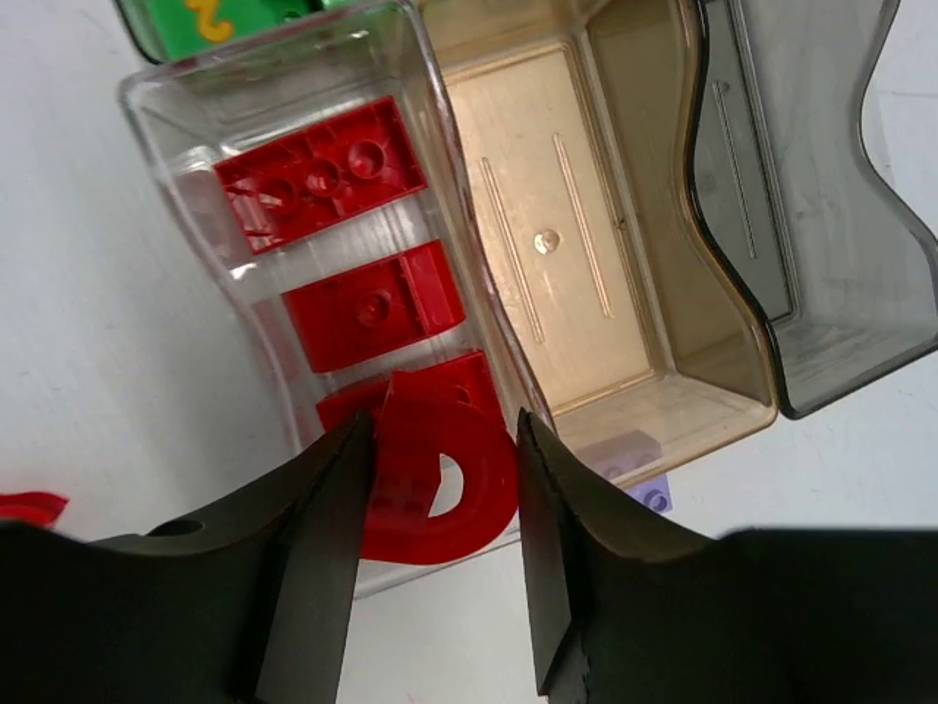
Picture the camera frozen in place: which way must the green brick at (191, 25) move to reach the horizontal centre of the image?
Answer: right
Are the fingertips left or right of the small red lego at (311, 179) from this viewpoint?
Answer: right
Up or down in the image: which way must the green brick at (191, 25) move to reach the small red lego at (311, 179)?
Answer: down
